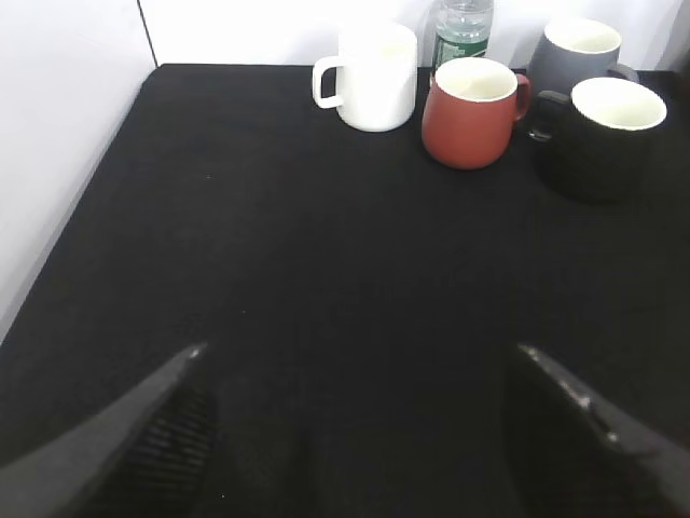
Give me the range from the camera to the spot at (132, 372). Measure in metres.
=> Approximately 0.368 m.
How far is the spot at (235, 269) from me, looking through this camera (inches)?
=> Looks like 17.1 in.
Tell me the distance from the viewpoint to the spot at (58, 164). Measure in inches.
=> Maybe 20.1 in.
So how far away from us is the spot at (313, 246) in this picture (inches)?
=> Close to 17.8 in.
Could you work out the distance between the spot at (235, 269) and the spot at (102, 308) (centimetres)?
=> The distance is about 10.3 cm.
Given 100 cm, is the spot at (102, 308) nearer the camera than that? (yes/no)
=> yes
